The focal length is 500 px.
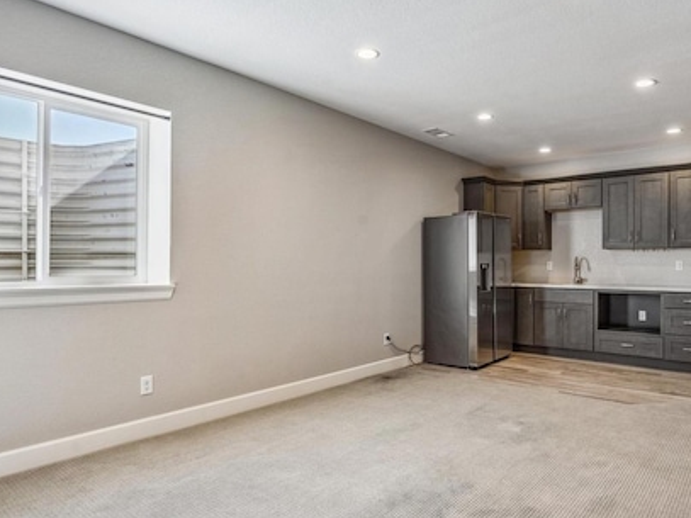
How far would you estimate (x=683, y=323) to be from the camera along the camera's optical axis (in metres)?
4.82

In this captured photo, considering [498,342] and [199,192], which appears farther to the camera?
[498,342]

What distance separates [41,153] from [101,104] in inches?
18.0

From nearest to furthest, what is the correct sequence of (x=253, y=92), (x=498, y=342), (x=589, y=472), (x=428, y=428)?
1. (x=589, y=472)
2. (x=428, y=428)
3. (x=253, y=92)
4. (x=498, y=342)

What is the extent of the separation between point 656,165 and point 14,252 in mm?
6018

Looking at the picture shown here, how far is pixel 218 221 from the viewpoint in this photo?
12.8ft

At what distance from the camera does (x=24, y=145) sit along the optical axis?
10.7ft

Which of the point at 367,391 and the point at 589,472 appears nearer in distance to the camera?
the point at 589,472

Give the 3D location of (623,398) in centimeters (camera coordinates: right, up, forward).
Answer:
(238, -119, 400)

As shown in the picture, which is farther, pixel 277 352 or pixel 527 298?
pixel 527 298

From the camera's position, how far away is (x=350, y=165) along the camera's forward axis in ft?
16.2

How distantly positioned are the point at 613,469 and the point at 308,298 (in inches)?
108

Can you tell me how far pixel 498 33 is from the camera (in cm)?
299

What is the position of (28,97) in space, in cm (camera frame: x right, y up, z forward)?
(-180, 93, 324)

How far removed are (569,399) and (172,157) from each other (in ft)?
11.8

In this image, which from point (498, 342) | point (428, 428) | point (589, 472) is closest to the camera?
point (589, 472)

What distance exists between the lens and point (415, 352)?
18.6ft

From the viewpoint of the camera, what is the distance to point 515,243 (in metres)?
6.54

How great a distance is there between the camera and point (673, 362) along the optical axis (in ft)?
16.1

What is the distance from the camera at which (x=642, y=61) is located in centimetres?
323

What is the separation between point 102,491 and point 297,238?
7.58ft

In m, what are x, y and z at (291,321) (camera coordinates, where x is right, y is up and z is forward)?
(-0.43, -0.53, 4.38)

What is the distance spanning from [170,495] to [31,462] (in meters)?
0.95
